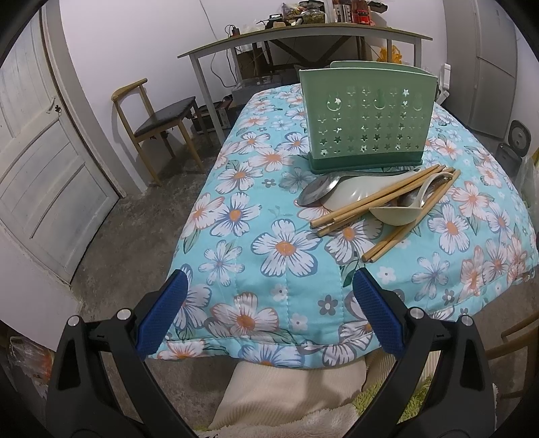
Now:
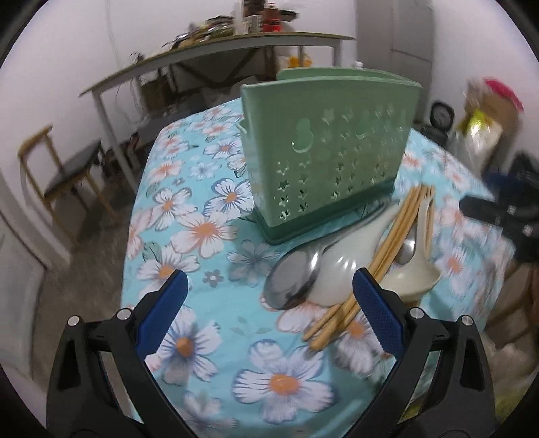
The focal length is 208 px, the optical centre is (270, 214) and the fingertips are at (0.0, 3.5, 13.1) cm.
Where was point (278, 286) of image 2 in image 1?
[306, 193]
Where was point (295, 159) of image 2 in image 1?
[330, 115]
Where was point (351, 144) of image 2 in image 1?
[372, 113]
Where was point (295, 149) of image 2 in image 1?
[330, 108]
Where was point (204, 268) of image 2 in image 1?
[265, 176]
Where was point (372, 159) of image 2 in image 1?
[394, 129]
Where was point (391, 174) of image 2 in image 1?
[417, 148]
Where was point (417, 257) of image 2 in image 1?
[413, 205]
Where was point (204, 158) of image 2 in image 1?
[285, 117]
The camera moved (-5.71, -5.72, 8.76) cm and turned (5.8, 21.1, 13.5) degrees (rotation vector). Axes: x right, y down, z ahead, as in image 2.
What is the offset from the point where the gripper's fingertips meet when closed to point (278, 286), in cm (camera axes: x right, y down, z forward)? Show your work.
In image 1: (306, 193)
Lens distortion: small
Corrected for the turn = (306, 193) rotated by (-5.8, -21.1, -13.5) degrees = (226, 215)
Parallax in y = 215 - 286 = -71 px
Pixels from centre = 215 - 214 = 1 px
Depth = (focal length × move down - pixels from centre × move ahead) / parallax = (208 × (-5.72) - 1 × 8.76) / (-71) = (-1189.76 - 8.76) / (-71) = -1198.52 / (-71) = 16.9 cm
Right of the camera ≈ 0.6 cm
Down from the camera ≈ 6.1 cm
Offset = (right, down, depth) - fingertips = (0.6, 6.1, 16.9) - (0.0, 3.5, 13.1) = (0.6, 2.6, 3.8) cm
Between the fingers? no
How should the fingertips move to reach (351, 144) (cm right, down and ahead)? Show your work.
In image 1: (372, 113)
Lens distortion: too large to triangulate
Depth ≈ 15.5 cm
Right of the camera ≈ 6.6 cm
Down from the camera ≈ -5.7 cm
Offset = (right, down, depth) - fingertips = (6.6, -5.7, 15.5) - (0.0, 3.5, 13.1) = (6.6, -9.2, 2.4) cm
Between the fingers? no
